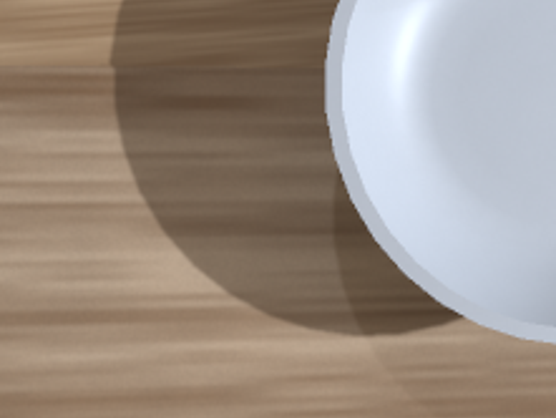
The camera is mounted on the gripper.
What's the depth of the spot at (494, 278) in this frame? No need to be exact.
9 inches
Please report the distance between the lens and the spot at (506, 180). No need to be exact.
9 inches
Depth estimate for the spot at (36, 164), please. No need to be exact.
9 inches
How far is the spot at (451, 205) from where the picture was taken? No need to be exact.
9 inches
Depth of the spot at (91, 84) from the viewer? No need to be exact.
9 inches
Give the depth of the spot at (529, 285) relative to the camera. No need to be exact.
9 inches
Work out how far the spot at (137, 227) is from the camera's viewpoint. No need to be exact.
9 inches
